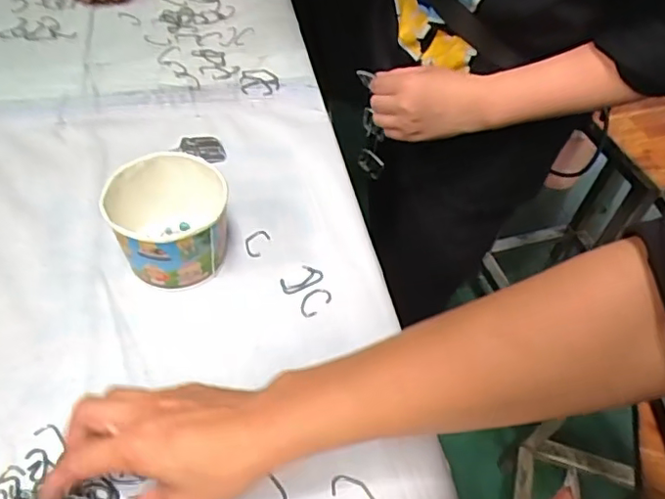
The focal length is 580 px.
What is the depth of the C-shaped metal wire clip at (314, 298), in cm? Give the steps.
Edge pixels: (301, 314), (328, 290)
Real span ≈ 2.9 cm
Span in pixels = √((328 - 301)² + (314 - 290)²) = 36 px
Distance = focal length · real span / span in pixels = 580 · 2.9 / 36 = 46.7 cm
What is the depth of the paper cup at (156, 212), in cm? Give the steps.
Edge pixels: (165, 151), (165, 288)
Real span ≈ 11.2 cm
Span in pixels = 288 - 151 = 137 px
Distance = focal length · real span / span in pixels = 580 · 11.2 / 137 = 47.4 cm
